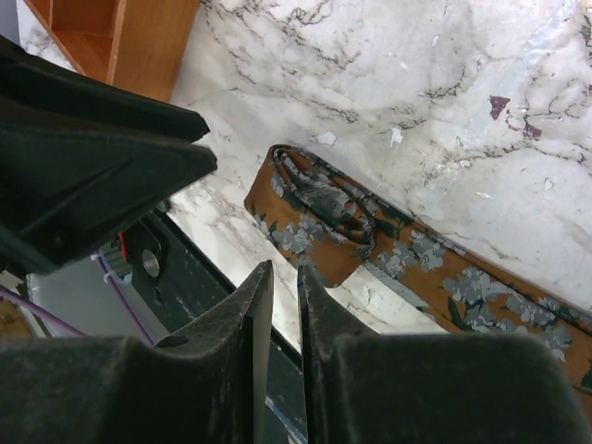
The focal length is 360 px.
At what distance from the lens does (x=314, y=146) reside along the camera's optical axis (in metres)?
0.21

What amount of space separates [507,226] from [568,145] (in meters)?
0.04

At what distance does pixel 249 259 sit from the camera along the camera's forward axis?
280mm

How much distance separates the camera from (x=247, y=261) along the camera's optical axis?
0.28 metres

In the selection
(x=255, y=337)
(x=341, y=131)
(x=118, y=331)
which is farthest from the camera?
(x=118, y=331)

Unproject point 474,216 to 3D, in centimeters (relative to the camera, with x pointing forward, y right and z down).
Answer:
(16.6, 8.1, -0.4)

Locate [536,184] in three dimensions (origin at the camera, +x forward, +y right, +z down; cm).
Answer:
(14.7, 9.7, -1.6)

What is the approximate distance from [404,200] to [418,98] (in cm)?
5.0

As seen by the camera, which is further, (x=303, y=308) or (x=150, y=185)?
(x=150, y=185)

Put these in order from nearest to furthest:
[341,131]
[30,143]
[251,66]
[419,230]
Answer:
[30,143]
[419,230]
[341,131]
[251,66]

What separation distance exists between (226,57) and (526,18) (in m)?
0.17

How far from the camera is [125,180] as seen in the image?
152 mm

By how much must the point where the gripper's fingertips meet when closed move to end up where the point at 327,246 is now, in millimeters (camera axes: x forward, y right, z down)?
(25, 20, -9)

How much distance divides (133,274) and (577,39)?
428mm

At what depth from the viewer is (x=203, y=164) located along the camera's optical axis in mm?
162

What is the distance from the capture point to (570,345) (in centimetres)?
14.3

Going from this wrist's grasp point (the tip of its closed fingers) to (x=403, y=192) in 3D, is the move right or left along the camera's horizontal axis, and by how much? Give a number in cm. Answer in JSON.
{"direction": "right", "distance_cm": 5.9}

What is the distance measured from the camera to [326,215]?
6.99 inches

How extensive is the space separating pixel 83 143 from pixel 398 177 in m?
0.14

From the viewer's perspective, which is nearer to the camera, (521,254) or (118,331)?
(521,254)

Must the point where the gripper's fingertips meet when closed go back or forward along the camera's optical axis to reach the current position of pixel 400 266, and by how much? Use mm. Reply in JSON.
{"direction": "forward", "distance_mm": 35}

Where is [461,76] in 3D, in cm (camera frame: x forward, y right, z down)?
(15.3, 6.9, -6.3)

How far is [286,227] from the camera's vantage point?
18.4 cm

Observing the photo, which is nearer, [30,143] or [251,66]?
[30,143]

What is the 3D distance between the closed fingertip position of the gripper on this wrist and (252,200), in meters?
0.06

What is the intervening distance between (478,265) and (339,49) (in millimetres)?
126

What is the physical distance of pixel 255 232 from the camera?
0.873 ft
